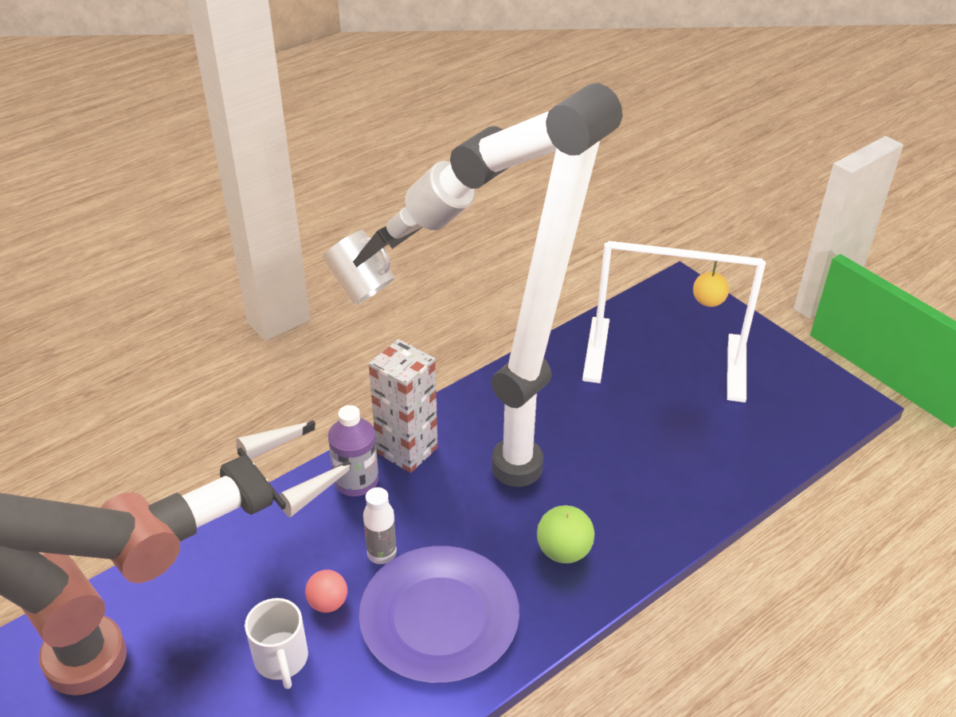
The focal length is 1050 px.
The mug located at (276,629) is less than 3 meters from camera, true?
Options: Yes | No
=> Yes
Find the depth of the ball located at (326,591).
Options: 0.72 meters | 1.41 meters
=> 1.41 meters
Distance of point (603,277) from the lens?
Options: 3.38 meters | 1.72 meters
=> 1.72 meters
